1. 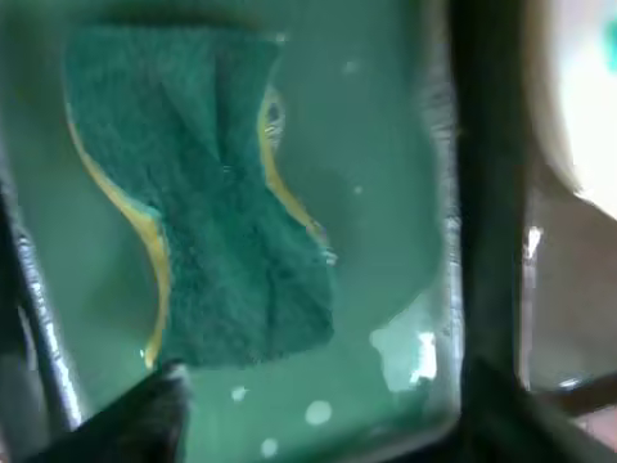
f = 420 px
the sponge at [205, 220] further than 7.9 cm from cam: Yep.
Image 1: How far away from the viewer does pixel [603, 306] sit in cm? 24.2 cm.
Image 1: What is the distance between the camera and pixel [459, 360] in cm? 21.0 cm.
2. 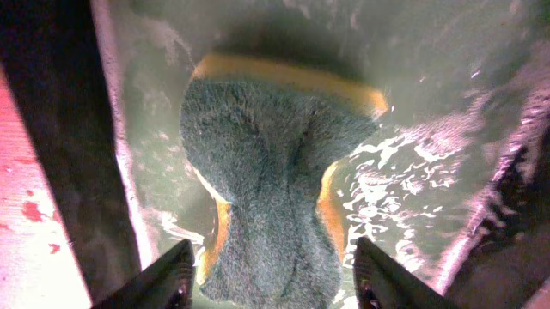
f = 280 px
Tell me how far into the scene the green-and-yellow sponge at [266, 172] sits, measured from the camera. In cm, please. 9.1 cm.
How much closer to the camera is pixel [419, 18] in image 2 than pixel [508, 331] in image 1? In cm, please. 10.1 cm.
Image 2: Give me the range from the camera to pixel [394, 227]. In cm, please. 13.7 cm.
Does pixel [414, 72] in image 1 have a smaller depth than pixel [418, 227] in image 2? Nope.
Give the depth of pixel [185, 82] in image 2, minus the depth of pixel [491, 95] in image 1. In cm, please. -7.3 cm.
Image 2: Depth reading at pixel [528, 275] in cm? 11.8 cm.
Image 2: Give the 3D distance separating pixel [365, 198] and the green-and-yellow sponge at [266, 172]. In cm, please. 6.1 cm.
